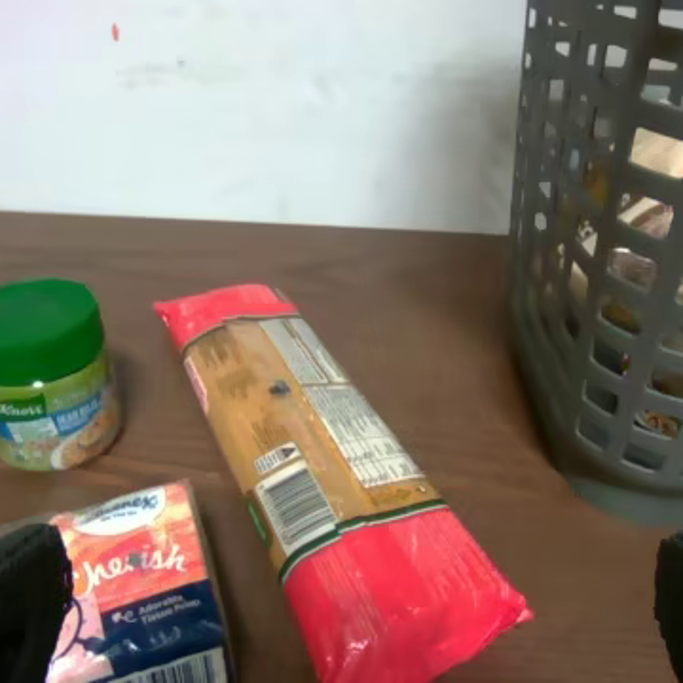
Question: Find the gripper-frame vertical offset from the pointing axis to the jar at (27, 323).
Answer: Go 4.7 cm down.

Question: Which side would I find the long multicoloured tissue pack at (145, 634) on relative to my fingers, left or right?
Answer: Easy: left.

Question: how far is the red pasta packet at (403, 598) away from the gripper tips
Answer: 15.9 cm away.

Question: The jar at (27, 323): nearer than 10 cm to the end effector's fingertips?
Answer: No.

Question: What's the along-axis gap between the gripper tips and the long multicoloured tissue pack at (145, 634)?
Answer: Estimated 6.7 cm.

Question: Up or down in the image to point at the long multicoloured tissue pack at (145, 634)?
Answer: Down, in the image.

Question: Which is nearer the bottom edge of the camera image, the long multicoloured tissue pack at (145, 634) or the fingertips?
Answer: The long multicoloured tissue pack at (145, 634) is nearer the bottom of the camera image than the fingertips.

